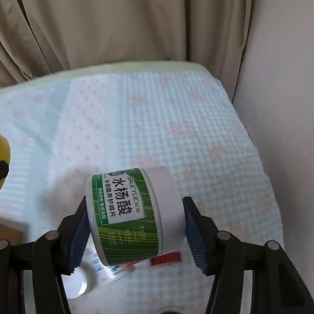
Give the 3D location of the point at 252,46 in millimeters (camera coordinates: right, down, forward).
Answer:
(358, -391, 490)

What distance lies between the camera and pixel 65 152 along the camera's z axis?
1.265 feet

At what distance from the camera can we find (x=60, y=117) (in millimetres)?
445

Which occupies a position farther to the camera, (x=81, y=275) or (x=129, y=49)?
(x=129, y=49)

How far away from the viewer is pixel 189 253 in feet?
0.90

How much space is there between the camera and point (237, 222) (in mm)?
300

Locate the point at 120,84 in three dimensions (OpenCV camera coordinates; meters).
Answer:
(-0.109, -0.224, 0.513)

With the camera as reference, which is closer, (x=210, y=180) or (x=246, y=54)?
(x=210, y=180)

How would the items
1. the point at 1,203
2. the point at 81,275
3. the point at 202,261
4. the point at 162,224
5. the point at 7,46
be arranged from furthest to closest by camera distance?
1. the point at 7,46
2. the point at 1,203
3. the point at 81,275
4. the point at 162,224
5. the point at 202,261

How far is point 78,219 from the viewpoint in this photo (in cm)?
8.5

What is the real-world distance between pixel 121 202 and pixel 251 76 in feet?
2.20

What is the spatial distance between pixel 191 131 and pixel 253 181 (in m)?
0.18

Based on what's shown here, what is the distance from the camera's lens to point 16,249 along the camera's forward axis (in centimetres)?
5.6

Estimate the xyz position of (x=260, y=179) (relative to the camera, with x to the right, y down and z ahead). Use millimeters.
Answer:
(230, 50, 350)

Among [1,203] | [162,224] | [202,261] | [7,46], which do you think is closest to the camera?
[202,261]

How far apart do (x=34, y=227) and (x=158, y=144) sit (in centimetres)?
32.6

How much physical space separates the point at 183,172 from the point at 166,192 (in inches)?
10.16

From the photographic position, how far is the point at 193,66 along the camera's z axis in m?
0.59

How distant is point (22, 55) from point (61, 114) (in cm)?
45.6

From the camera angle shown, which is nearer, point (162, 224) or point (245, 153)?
point (162, 224)

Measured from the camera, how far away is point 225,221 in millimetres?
302

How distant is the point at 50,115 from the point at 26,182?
221 mm

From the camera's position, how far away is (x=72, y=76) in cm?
55.1
